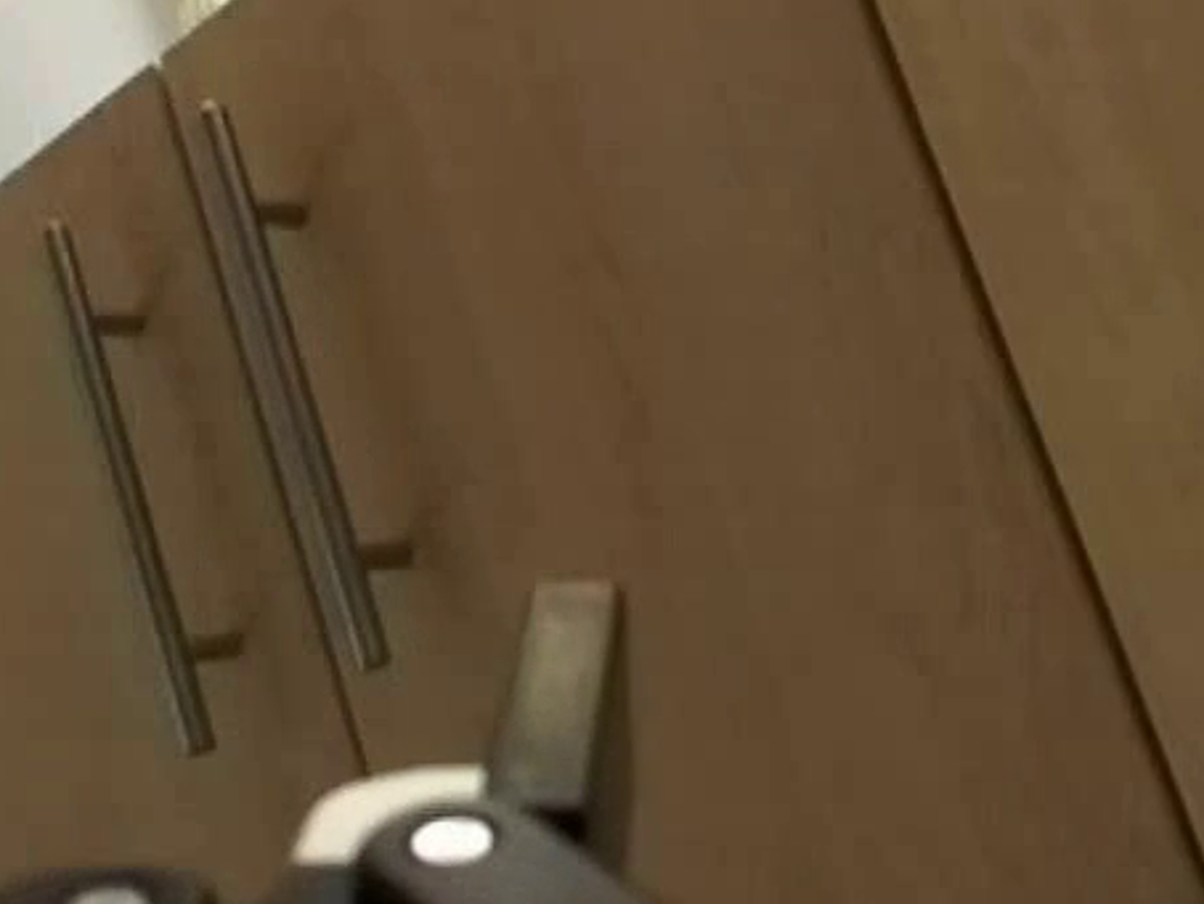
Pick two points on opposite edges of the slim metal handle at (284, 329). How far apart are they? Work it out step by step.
Physical size ≈ 20.4 cm
Endpoints: (214, 101), (387, 663)
Size in pixels = sqrt((387 - 214)^2 + (663 - 101)^2) = 588 px
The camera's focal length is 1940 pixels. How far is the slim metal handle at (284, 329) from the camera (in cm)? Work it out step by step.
Distance = focal length * physical size / size in pixels = 1940 * 20.4 / 588 = 67.3 cm
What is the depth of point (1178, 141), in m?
0.501
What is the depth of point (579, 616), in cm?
14.6
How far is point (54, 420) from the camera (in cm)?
74.8
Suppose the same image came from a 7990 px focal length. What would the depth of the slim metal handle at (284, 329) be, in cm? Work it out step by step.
Distance = focal length * physical size / size in pixels = 7990 * 20.4 / 588 = 277.2 cm
